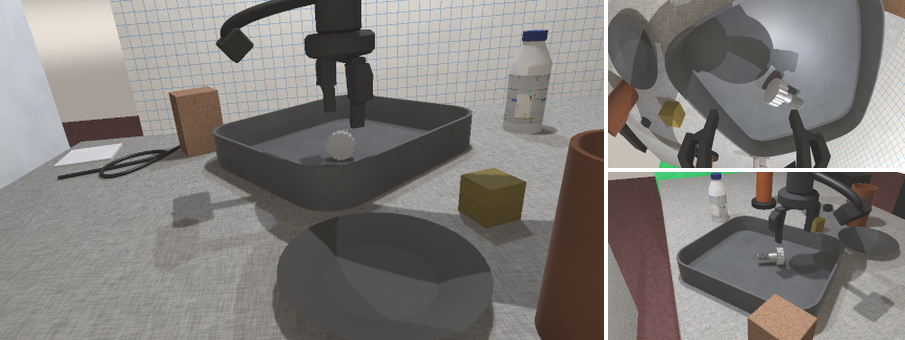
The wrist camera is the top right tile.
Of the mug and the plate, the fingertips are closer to the plate.
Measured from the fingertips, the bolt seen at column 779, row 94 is 4.3 cm away.
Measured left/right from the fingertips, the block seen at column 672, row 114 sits 15.0 cm left.
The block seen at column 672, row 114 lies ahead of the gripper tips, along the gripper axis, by 3.4 cm.
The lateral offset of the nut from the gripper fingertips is 31.0 cm left.
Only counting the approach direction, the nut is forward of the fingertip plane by 5.3 cm.
